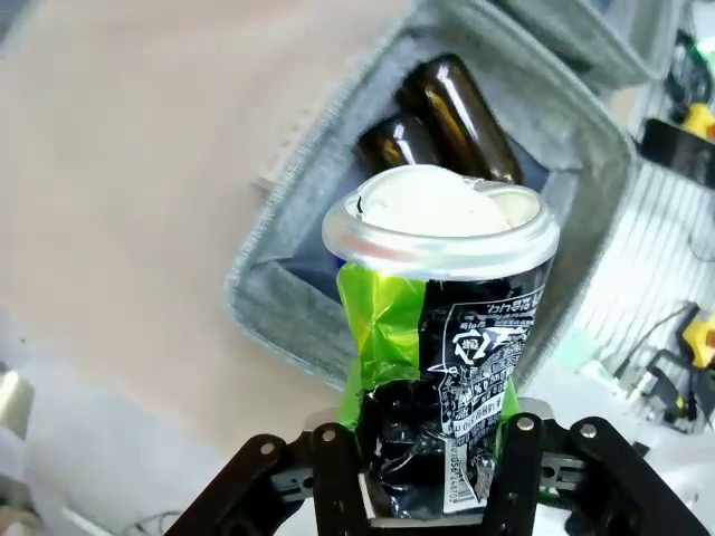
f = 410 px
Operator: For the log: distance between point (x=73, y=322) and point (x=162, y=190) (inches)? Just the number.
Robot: 5.8
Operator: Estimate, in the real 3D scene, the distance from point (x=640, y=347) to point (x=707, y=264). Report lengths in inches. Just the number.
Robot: 9.3
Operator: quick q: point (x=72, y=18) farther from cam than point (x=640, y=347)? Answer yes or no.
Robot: no
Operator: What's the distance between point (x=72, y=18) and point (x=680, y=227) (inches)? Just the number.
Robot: 35.5
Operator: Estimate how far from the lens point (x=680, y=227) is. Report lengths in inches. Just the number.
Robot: 21.5
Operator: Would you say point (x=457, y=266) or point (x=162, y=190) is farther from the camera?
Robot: point (x=162, y=190)
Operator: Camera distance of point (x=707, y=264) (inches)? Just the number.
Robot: 21.9
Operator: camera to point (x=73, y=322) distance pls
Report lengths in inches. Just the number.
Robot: 11.8
